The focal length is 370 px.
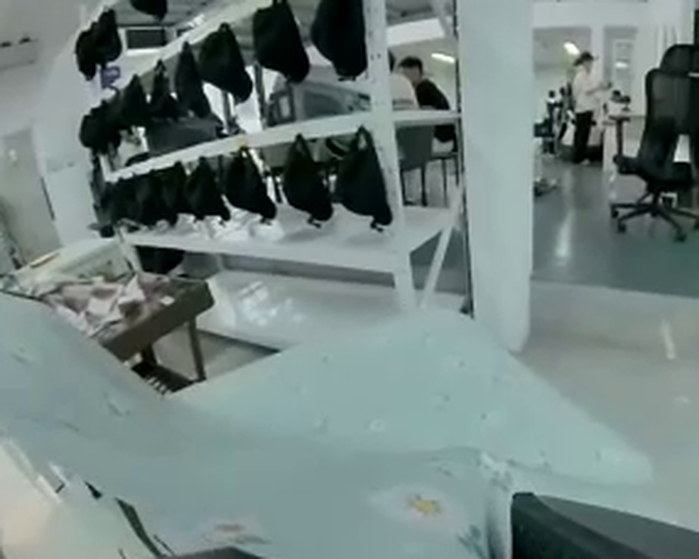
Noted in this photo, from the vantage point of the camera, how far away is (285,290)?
234.6cm

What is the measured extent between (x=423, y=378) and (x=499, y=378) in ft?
0.360

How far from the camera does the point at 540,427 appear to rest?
368 millimetres

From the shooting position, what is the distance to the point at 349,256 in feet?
4.167

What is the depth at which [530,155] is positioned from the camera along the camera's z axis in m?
1.288

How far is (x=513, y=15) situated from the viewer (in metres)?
1.055

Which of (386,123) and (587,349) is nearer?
(386,123)

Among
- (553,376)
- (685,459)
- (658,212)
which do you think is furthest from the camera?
(658,212)

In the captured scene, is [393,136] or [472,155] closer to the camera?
[393,136]

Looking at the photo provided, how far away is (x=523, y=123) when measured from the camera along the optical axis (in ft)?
3.991

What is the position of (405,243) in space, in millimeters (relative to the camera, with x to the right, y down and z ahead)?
(161, -106, 1107)

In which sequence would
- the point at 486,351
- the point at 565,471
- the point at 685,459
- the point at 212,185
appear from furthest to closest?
the point at 212,185 > the point at 685,459 > the point at 486,351 > the point at 565,471

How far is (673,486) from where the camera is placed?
0.702 m

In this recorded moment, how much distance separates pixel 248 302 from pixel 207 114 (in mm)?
1137

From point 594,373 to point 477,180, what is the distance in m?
0.931

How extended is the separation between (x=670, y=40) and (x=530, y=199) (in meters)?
2.404

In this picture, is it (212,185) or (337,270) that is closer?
(212,185)

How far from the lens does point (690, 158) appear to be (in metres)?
1.434

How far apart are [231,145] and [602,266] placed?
5.479 feet

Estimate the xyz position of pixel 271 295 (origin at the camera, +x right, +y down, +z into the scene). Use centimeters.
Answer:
(-46.2, 9.0, 231.2)

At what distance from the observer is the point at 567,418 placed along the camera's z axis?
1.215 feet

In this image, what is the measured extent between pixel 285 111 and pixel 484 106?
817 millimetres

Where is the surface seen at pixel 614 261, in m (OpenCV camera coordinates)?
(1.289, -0.119, 1.526)
